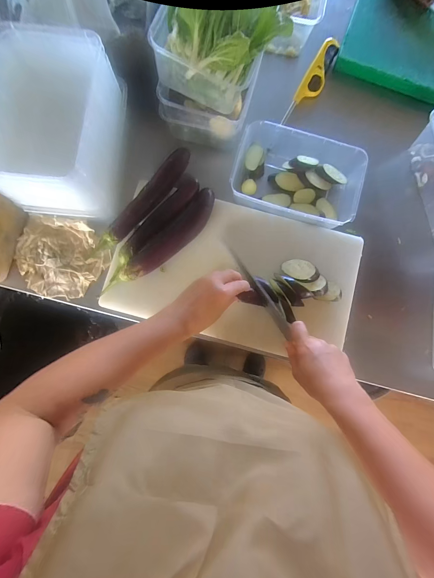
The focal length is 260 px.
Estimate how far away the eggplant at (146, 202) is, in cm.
45.8
